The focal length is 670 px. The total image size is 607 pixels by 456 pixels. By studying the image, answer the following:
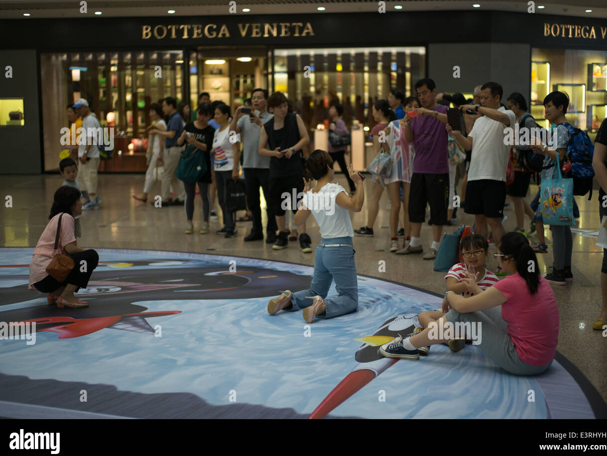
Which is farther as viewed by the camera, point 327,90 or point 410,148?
point 327,90

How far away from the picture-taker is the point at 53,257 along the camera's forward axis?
5.09 metres

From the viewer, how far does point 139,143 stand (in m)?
17.1

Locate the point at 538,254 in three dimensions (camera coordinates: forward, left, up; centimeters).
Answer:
(722, -254, -29)

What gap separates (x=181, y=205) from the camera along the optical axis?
1135 cm

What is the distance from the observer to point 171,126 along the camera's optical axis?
10.5 metres

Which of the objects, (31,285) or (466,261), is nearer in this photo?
(466,261)

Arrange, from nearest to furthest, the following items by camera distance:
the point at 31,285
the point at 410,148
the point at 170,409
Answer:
the point at 170,409
the point at 31,285
the point at 410,148

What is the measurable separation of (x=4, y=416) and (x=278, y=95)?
15.9ft

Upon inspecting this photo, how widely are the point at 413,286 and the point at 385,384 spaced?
2271mm

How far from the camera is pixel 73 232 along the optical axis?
17.1ft

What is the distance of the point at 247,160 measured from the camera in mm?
7919

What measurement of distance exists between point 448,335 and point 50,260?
3.05 metres

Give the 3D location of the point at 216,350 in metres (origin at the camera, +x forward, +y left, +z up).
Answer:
(4.38, 0.57, -0.80)

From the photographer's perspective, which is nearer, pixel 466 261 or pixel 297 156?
pixel 466 261

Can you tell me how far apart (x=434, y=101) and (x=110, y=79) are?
1198cm

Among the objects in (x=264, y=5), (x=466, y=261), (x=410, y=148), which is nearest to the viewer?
(x=466, y=261)

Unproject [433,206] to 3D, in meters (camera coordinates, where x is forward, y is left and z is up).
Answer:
(6.98, -1.36, 0.23)

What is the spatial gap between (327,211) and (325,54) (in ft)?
39.0

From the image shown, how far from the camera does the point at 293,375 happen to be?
3.91 meters

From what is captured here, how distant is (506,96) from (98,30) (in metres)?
9.84

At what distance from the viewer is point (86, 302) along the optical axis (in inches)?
212

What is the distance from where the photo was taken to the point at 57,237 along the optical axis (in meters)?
5.14
